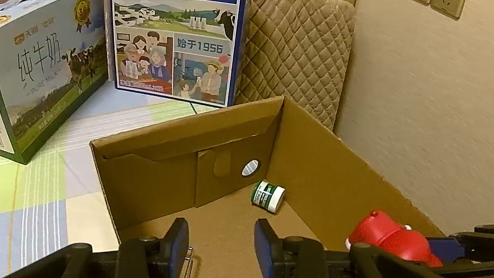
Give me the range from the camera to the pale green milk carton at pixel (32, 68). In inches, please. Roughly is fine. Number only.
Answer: 14
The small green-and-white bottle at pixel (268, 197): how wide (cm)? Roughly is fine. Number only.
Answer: 4
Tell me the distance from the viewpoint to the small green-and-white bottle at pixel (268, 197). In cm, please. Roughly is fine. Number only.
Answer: 37
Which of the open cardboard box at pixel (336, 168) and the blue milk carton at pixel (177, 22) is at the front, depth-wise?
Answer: open cardboard box
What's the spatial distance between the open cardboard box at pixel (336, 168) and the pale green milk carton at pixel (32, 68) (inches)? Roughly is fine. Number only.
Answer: 16
